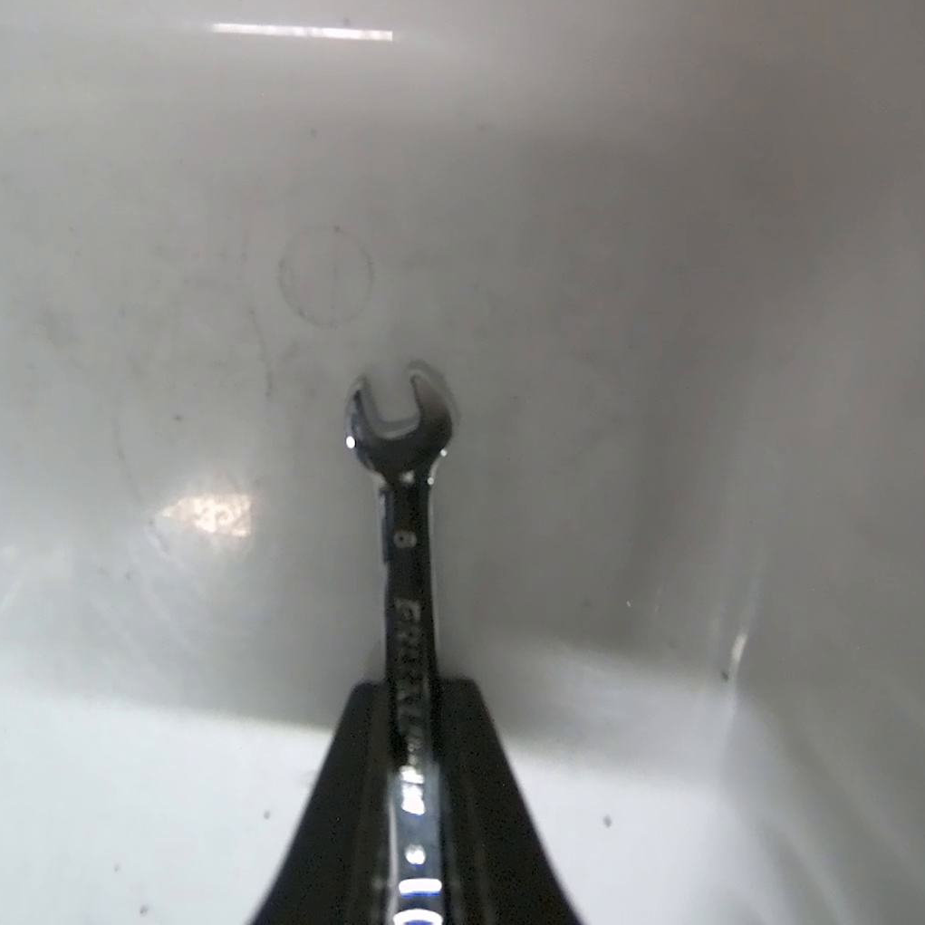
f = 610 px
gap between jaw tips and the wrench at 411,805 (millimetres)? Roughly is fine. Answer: 23
